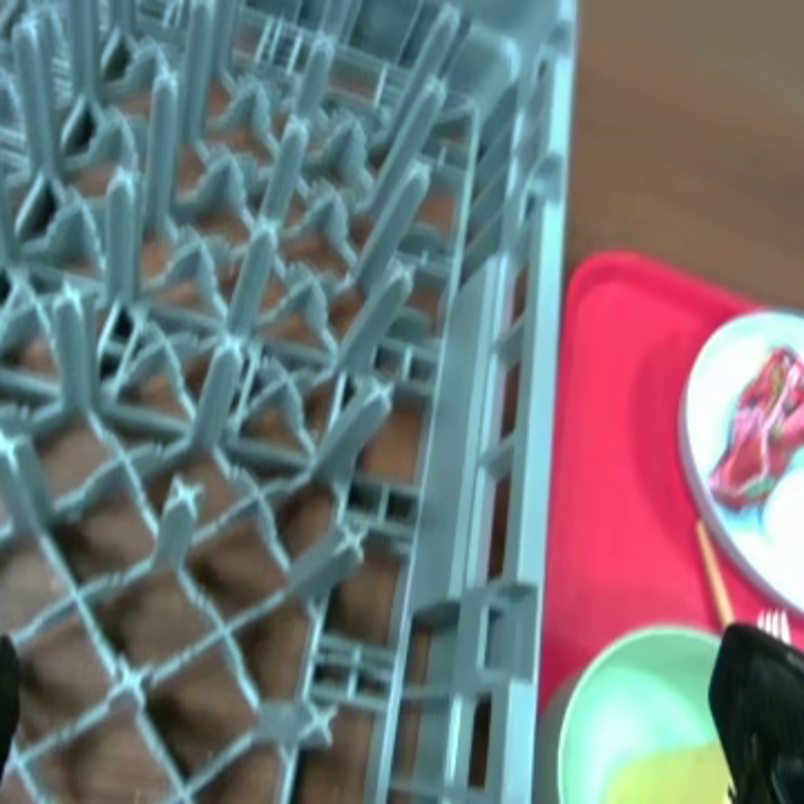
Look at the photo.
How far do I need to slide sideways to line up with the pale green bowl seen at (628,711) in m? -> Right 0.117 meters.
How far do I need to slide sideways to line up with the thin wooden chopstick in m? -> Right 0.176 meters.
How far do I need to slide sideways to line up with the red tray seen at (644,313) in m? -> Right 0.166 meters.
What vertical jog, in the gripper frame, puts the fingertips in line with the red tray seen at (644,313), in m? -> Down 0.068 meters.
